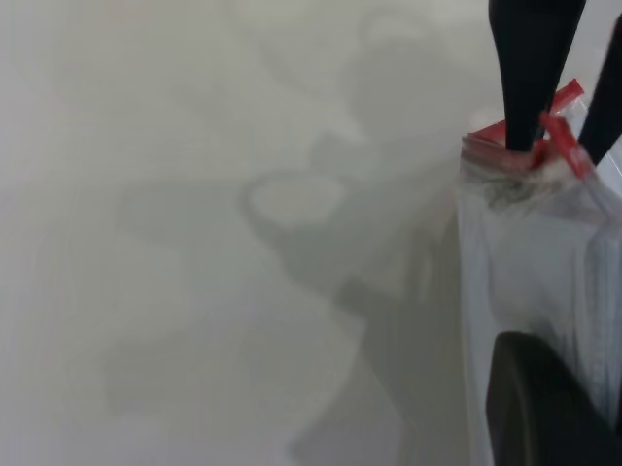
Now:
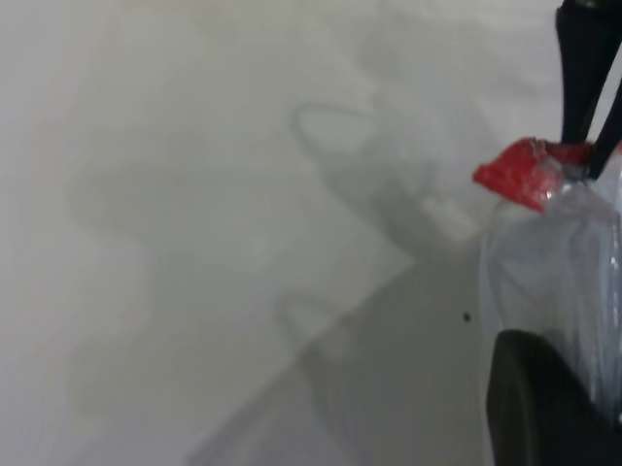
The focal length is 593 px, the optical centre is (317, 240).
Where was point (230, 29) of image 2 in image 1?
[172, 72]
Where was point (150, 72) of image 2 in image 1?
[97, 141]
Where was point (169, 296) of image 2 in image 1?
[161, 381]
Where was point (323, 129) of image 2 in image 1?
[289, 156]
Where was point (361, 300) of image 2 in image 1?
[363, 336]
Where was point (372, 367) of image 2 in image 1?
[389, 408]
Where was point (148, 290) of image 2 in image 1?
[137, 380]
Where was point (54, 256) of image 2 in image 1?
[35, 368]
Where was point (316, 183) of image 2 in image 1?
[292, 217]
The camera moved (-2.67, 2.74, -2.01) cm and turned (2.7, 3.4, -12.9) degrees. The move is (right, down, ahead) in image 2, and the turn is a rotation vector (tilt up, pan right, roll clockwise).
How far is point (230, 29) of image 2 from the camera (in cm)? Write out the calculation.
Same point in image 1: (172, 72)
Lens distortion: small
Corrected for the turn = (172, 72) rotated by (-2.7, -3.4, 12.9) degrees = (175, 67)
Parallax in x = 175 − 230 = -55 px
Pixels from centre = 175 − 317 = -142 px
Depth = (focal length × move right − pixels from centre × move ahead) / parallax = (593 × (-2.67) − (-142) × (-2.01)) / (-55) = (-1583.31 − 285.42) / (-55) = -1868.73 / (-55) = 34.0 cm
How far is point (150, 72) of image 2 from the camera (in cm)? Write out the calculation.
Same point in image 1: (97, 141)
Lens distortion: small
Corrected for the turn = (97, 141) rotated by (-2.7, -3.4, 12.9) degrees = (84, 116)
Parallax in x = 84 − 150 = -66 px
Pixels from centre = 84 − 317 = -233 px
Depth = (focal length × move right − pixels from centre × move ahead) / parallax = (593 × (-2.67) − (-233) × (-2.01)) / (-66) = (-1583.31 − 468.33) / (-66) = -2051.64 / (-66) = 31.1 cm
